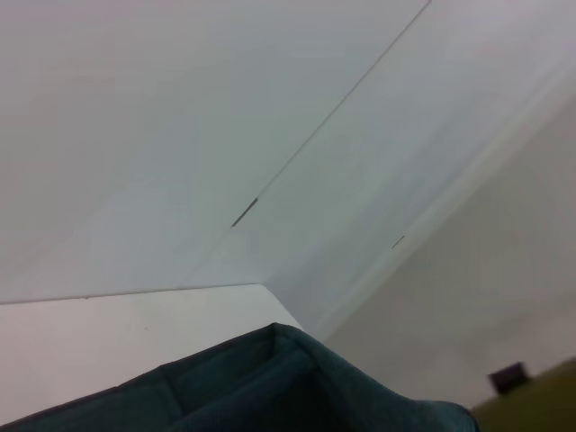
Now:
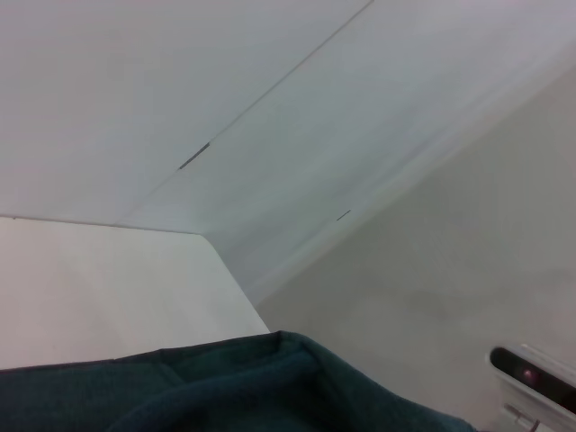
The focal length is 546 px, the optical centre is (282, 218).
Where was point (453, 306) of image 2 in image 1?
[527, 319]
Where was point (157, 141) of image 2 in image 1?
[209, 206]
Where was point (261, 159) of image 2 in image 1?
[308, 204]
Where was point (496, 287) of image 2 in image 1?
[569, 294]
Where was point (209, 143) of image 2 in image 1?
[257, 198]
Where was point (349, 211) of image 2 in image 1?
[403, 236]
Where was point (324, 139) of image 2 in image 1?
[367, 174]
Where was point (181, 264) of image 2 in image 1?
[244, 316]
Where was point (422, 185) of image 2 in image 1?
[475, 199]
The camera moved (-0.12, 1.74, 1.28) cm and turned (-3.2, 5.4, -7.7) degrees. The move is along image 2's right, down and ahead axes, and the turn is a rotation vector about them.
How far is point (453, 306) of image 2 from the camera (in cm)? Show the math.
Same point in image 1: (527, 319)
Lens distortion: small
With the camera's turn undone = (527, 319) rotated by (3.2, -5.4, 7.7) degrees = (453, 312)
Disparity in y = 312 - 306 = 6 px, too small to triangulate
Depth by eye: about 164.9 cm
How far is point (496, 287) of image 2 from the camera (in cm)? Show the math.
Same point in image 1: (569, 294)
Lens distortion: small
With the camera's turn undone = (569, 294) rotated by (3.2, -5.4, 7.7) degrees = (495, 293)
Disparity in y = 293 - 287 = 6 px, too small to triangulate
Depth by eye: about 161.8 cm
